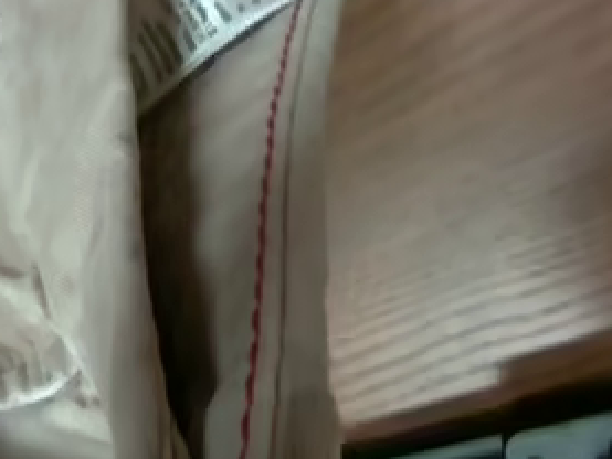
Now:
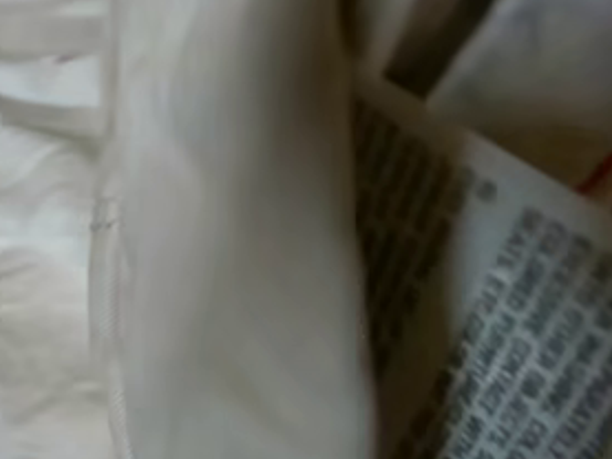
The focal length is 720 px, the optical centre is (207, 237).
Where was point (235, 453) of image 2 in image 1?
moved
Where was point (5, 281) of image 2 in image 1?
out of view
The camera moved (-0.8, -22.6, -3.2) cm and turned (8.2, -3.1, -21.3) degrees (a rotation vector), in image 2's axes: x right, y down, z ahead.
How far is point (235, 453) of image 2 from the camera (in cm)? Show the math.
Same point in image 1: it moved, so can't triangulate
Depth by eye ~ 7.3 cm
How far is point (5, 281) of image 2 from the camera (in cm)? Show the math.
Same point in image 1: out of view, so can't triangulate
Depth by eye ~ 37.2 cm
